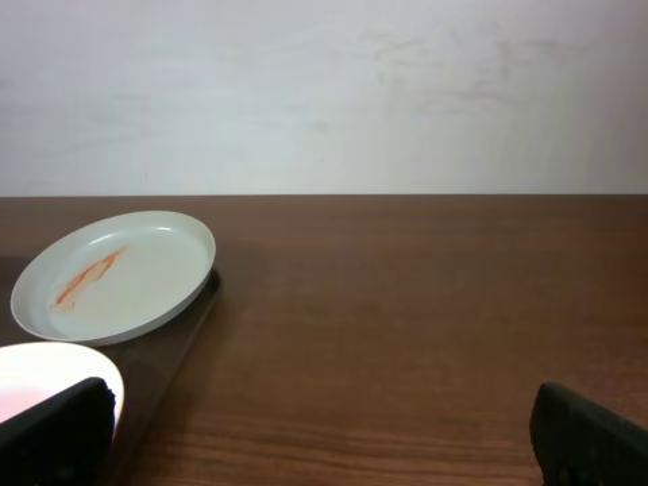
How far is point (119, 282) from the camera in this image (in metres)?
0.431

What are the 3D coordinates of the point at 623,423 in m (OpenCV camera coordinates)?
(0.050, 0.030, 0.073)

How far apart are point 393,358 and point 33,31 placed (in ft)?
2.005

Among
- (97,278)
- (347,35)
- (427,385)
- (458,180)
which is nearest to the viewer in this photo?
(427,385)

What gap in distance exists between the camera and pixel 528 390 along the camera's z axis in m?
0.308

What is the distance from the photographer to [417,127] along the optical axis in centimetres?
56.8

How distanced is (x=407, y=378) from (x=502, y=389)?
2.63 inches

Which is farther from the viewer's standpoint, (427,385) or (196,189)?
(196,189)

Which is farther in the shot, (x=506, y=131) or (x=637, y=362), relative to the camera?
(x=506, y=131)

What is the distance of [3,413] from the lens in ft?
1.000

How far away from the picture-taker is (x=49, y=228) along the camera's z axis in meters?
0.576

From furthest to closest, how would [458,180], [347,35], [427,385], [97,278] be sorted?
1. [458,180]
2. [347,35]
3. [97,278]
4. [427,385]

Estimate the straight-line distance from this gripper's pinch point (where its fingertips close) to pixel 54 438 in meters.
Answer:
0.050

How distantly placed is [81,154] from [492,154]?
585 mm

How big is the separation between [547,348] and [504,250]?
0.153 m

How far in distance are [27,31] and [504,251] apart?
656mm

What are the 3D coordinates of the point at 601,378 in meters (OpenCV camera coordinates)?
(0.199, 0.098, 0.315)

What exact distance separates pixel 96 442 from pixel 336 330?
293 mm

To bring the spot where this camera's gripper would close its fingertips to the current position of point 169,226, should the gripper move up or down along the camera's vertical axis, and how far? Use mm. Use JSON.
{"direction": "up", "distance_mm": 53}

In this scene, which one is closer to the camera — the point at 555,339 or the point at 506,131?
the point at 555,339

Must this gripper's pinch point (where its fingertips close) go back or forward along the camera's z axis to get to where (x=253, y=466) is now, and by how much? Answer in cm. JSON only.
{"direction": "forward", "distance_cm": 17.2}

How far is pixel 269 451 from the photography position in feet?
0.905

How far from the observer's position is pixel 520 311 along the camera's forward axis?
0.385 m

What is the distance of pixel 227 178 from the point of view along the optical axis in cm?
63.6

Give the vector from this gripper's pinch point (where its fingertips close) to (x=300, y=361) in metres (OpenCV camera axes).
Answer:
(-0.018, 0.058, 0.249)

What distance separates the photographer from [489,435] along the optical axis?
0.279 m

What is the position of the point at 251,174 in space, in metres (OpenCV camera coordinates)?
(-0.104, -0.098, 0.628)
